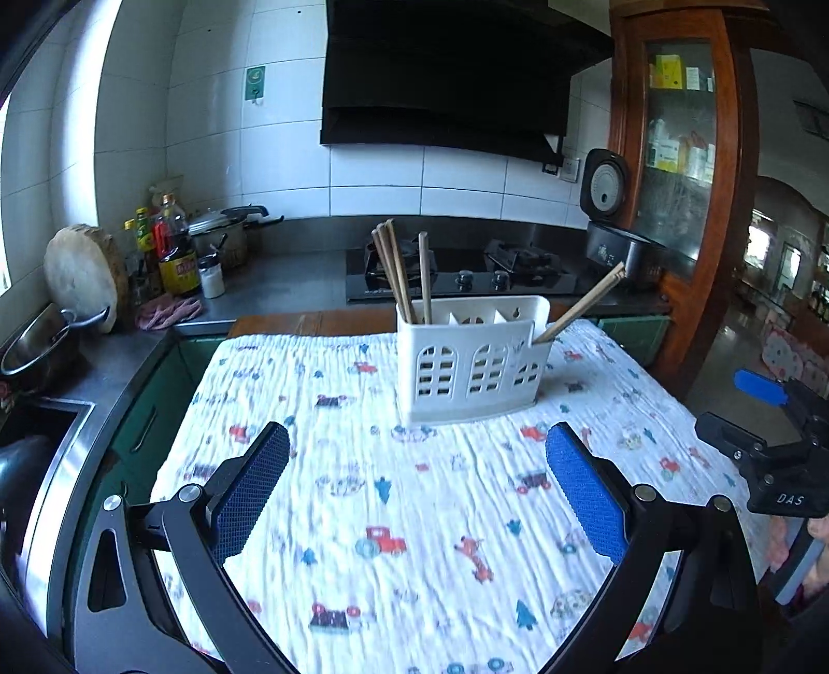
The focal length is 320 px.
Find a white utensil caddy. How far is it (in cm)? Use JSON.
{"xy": [476, 363], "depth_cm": 35.6}
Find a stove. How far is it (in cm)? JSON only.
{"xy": [528, 263], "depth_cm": 96.9}
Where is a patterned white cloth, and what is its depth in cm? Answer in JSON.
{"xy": [421, 548], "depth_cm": 24.7}
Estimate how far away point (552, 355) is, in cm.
54.4
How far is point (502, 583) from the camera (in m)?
0.213
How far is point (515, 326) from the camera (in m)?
0.339
